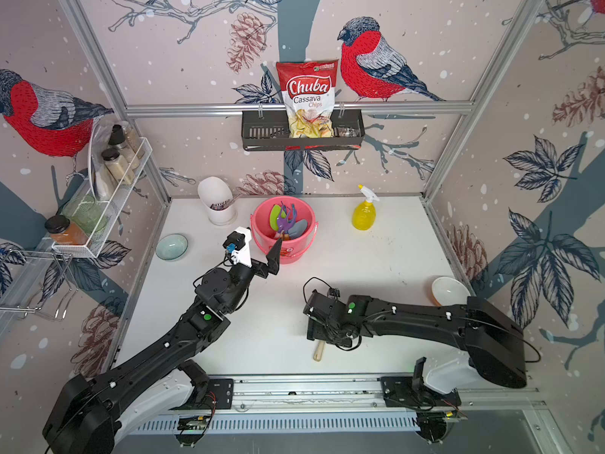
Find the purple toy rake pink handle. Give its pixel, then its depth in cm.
(287, 216), 97.9 cm
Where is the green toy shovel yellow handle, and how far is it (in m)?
(273, 216), 0.998 m
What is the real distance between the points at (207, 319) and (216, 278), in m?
0.10
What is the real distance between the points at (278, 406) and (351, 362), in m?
0.24
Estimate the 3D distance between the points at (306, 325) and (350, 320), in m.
0.32
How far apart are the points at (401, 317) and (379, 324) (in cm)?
4.6
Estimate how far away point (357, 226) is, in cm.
112.6
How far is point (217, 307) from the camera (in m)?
0.57
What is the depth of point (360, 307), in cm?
60.2
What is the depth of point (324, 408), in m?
0.73
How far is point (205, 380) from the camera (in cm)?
66.7
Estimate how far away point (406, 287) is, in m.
0.96
